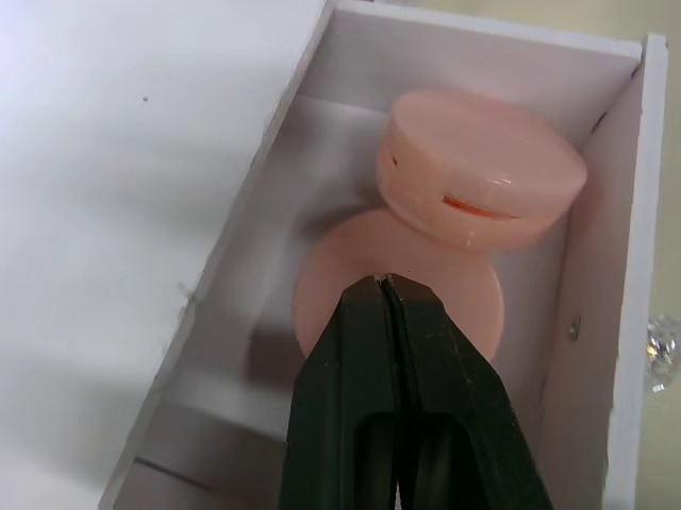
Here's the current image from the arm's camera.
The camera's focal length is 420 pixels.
Pixel (66,272) — depth? Spell it out. nine centimetres
Please identify which of pixel (314,43) and pixel (148,390) is nearest the camera. pixel (148,390)
what is distance of pixel (615,384) to the camera
Spell it out. eight centimetres
Tell me the distance between pixel (36,207) and pixel (634,447). Spell it out. fourteen centimetres
If I'm looking through this camera, how far away is pixel (382,287)? Spell it out. nine centimetres
